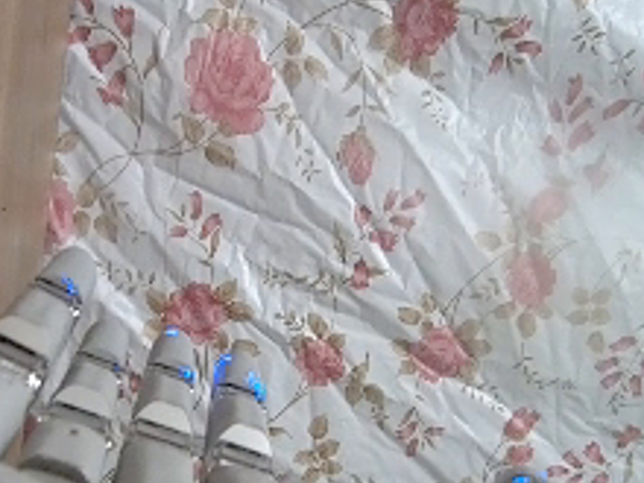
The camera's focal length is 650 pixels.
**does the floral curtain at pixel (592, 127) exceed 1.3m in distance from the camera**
No.

